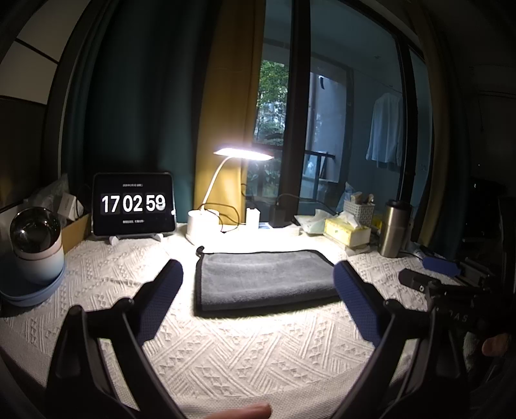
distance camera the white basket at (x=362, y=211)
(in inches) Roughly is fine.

Roughly 25 in from the viewpoint.

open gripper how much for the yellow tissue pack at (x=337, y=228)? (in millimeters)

It measures about 61 mm.

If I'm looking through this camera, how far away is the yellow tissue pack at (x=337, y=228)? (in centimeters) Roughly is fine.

About 55 cm.

